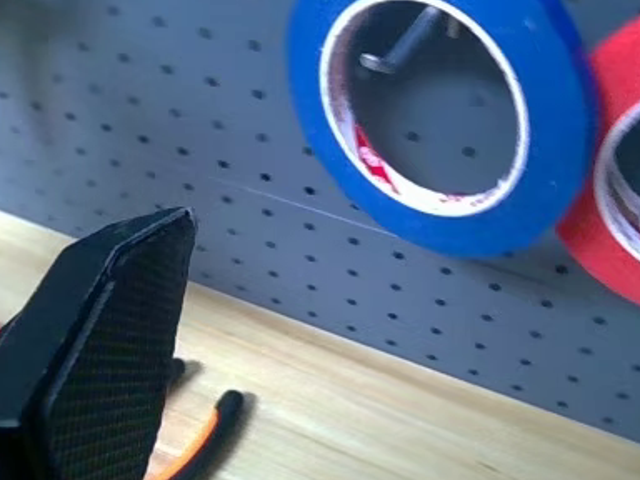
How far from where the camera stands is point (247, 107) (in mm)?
306

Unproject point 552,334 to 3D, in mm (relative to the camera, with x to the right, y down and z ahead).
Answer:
(115, 46, 322)

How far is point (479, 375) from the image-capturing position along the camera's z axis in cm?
36.4

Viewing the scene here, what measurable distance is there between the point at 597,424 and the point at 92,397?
1.088ft

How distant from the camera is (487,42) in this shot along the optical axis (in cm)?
18.6

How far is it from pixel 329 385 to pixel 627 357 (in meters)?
0.152

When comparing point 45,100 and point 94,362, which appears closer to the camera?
point 94,362

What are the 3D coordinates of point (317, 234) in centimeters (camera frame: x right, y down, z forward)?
(-0.1, -0.4, 34.8)

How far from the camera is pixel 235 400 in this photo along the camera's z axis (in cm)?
35.1

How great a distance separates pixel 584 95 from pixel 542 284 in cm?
14.0

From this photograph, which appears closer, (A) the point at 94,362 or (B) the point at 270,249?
(A) the point at 94,362

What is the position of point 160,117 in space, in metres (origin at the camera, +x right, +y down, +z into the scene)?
(-0.081, -0.063, 0.338)

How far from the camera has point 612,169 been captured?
21.8 centimetres

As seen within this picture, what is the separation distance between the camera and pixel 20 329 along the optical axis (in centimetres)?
6.9

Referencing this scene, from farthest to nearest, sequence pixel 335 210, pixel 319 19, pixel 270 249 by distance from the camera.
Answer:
1. pixel 270 249
2. pixel 335 210
3. pixel 319 19

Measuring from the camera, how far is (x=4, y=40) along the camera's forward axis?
1.146 ft

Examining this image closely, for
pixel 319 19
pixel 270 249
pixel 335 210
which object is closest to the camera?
pixel 319 19

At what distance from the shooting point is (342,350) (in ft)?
1.244

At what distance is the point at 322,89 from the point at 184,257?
149mm

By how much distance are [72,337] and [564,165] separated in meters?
0.167

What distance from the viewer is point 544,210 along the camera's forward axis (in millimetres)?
210

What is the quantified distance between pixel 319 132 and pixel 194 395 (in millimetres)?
176

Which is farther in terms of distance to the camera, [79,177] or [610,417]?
[79,177]
